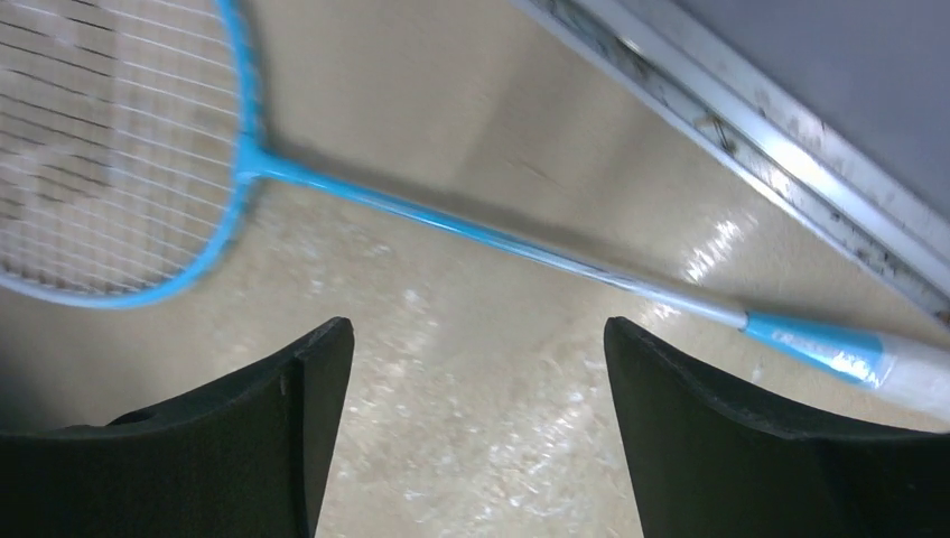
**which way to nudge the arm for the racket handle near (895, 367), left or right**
Right.

